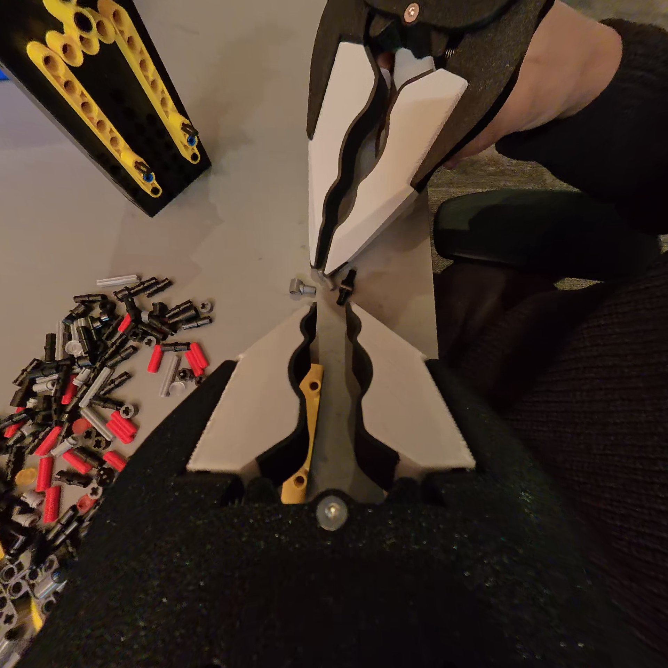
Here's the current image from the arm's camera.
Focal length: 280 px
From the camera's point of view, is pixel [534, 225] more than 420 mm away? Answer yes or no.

No.

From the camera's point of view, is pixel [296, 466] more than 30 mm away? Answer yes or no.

Yes.

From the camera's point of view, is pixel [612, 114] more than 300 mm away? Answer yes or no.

No.

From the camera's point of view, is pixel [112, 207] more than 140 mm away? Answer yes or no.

Yes.

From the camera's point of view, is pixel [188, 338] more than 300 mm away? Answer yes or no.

No.

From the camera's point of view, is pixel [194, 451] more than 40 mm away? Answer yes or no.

Yes.

